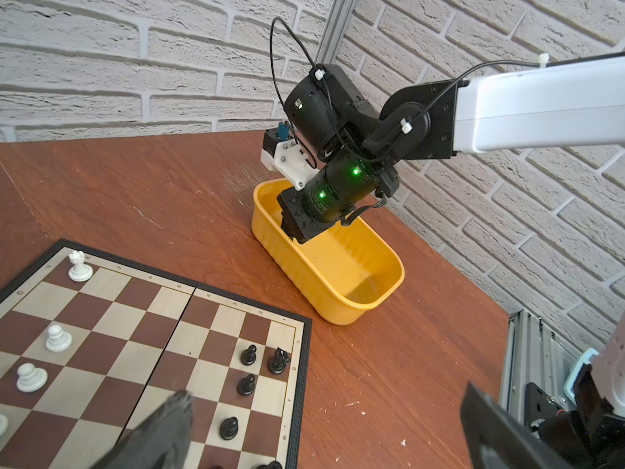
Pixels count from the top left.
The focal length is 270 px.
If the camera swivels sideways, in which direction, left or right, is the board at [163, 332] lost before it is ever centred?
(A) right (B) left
A
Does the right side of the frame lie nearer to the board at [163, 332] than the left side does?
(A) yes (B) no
B
